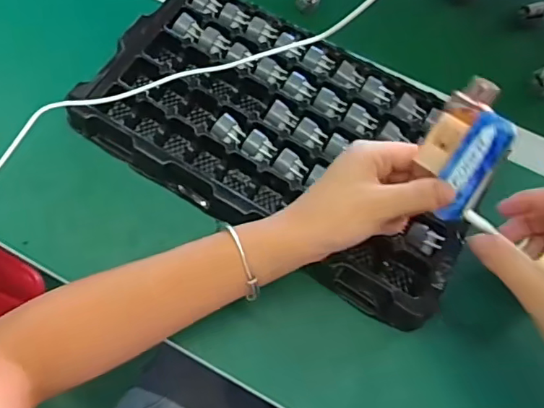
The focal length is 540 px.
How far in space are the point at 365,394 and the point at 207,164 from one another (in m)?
0.233

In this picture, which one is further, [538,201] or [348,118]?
[348,118]

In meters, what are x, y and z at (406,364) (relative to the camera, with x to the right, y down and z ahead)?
(0.108, 0.127, 0.466)

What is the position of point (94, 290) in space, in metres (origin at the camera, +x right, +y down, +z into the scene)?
(-0.136, 0.064, 0.418)

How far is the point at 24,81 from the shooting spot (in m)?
0.662

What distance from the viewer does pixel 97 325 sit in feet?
1.369

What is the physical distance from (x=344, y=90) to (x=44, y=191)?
0.290 meters

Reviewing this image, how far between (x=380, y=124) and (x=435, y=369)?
0.215m

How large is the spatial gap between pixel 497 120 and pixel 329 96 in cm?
18.2

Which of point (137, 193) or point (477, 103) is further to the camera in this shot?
point (137, 193)

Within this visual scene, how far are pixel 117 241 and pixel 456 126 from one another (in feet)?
0.950

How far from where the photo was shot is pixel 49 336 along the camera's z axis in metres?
0.402

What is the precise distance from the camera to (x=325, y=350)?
1.517 feet

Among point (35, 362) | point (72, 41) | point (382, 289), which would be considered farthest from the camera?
point (72, 41)

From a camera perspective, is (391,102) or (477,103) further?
(391,102)

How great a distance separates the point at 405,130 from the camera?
506mm

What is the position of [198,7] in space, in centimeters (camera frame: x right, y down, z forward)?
(-7.7, -20.4, 54.0)

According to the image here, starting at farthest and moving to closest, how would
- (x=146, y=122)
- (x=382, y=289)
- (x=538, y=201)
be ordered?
1. (x=146, y=122)
2. (x=382, y=289)
3. (x=538, y=201)

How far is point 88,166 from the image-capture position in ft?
1.558

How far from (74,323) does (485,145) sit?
0.320 m

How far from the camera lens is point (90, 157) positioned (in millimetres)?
479

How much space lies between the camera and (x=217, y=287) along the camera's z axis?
0.430 m

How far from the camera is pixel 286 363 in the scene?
453 millimetres
